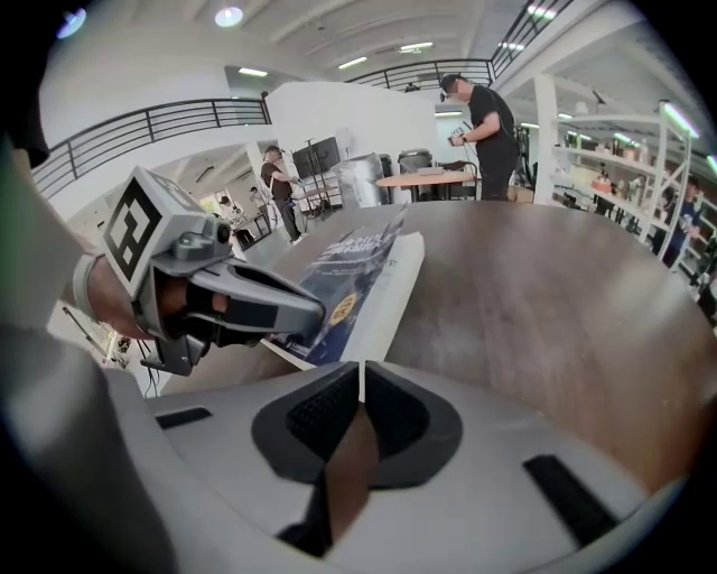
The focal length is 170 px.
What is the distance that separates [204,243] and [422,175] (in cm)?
185.7

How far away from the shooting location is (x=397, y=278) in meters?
0.213

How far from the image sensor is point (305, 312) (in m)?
0.134

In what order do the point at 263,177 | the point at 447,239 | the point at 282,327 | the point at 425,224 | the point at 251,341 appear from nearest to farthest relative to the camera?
1. the point at 282,327
2. the point at 251,341
3. the point at 447,239
4. the point at 425,224
5. the point at 263,177

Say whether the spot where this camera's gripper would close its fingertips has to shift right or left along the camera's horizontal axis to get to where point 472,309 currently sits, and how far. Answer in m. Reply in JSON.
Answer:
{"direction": "right", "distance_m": 0.147}

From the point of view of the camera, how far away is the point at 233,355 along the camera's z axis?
0.695 feet

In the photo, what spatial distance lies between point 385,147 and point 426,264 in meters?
3.843

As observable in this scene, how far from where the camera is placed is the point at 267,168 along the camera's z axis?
1982mm

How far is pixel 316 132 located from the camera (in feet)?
10.353

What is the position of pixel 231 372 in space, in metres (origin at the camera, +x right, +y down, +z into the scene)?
(-0.183, 0.130, 0.189)

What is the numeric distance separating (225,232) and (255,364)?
17.1 centimetres

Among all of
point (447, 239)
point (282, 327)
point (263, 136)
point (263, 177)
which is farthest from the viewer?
point (263, 136)

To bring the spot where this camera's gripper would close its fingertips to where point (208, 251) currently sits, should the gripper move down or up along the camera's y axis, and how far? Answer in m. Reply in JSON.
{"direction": "up", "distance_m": 0.078}

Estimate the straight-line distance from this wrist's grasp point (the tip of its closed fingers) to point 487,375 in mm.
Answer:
135

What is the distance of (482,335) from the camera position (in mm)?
158

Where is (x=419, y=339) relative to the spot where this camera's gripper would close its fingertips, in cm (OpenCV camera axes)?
(7.3, 1.2, 7.1)

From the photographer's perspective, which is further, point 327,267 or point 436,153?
point 436,153

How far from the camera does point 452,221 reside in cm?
39.2

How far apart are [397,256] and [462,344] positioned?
15.0 cm

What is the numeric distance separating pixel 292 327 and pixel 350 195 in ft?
8.879

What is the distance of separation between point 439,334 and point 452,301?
5.6 centimetres

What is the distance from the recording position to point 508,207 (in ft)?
1.320

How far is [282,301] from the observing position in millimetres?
125

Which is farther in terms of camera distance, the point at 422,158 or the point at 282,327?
the point at 422,158

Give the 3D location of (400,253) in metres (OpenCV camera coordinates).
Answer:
(0.062, -0.042, 0.252)

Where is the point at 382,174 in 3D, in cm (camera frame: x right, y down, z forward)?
(34.6, -165.4, 235.4)

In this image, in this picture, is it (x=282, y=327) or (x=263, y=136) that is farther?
(x=263, y=136)
